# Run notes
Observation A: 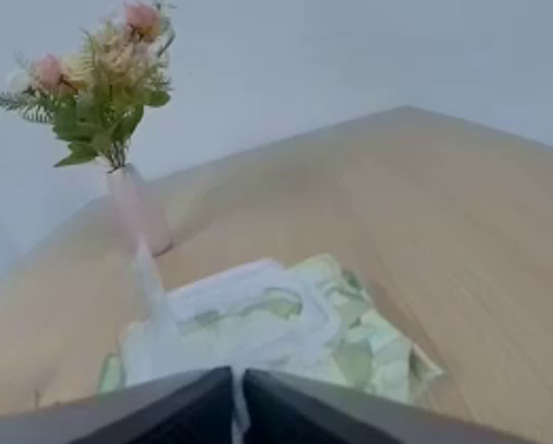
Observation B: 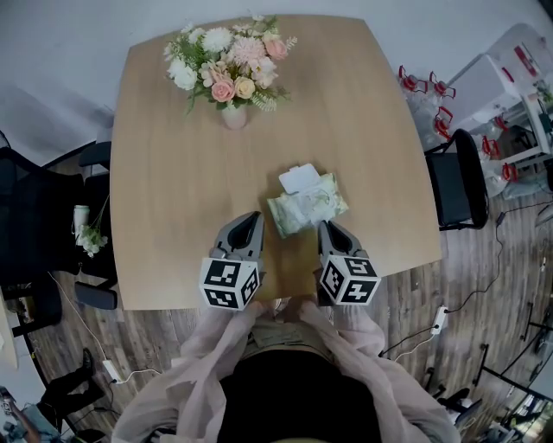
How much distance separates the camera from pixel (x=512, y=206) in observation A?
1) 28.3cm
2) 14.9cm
1) 28.3cm

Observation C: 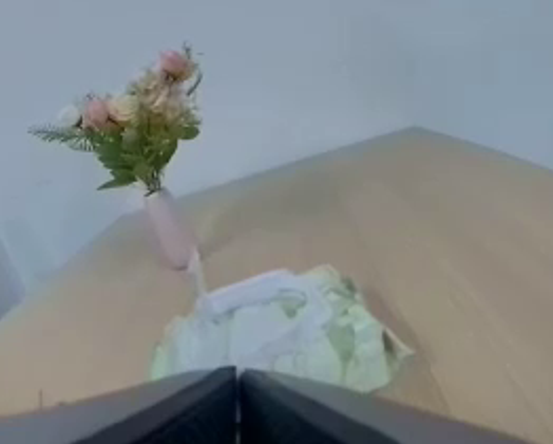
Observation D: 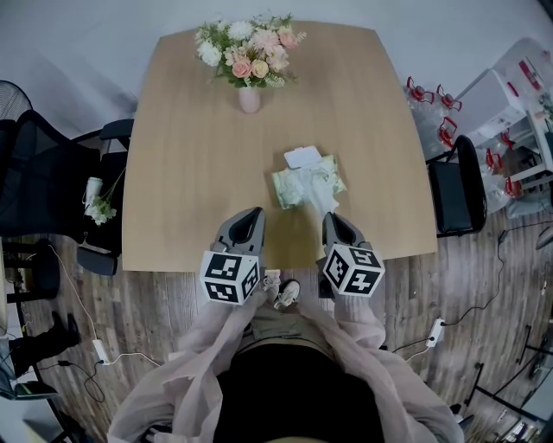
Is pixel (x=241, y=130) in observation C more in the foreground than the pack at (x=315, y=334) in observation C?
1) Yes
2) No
2) No

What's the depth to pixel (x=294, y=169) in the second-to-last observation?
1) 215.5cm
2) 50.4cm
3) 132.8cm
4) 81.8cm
4) 81.8cm

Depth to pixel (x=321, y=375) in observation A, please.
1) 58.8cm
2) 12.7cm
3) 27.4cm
2) 12.7cm

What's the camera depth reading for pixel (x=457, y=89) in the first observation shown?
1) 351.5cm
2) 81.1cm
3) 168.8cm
2) 81.1cm

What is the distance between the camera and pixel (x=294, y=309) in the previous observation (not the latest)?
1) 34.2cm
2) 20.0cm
2) 20.0cm

